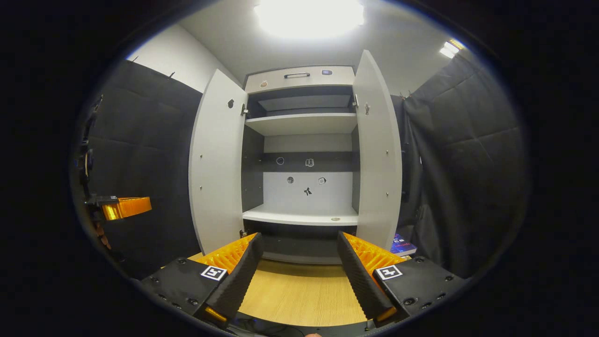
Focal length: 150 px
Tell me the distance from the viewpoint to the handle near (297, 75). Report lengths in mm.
Approximately 449 millimetres
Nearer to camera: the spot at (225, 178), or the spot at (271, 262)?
The spot at (225, 178)
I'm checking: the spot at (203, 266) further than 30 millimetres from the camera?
Yes
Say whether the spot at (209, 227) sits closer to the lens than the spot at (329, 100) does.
Yes
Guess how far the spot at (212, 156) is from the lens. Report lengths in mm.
Approximately 368 millimetres
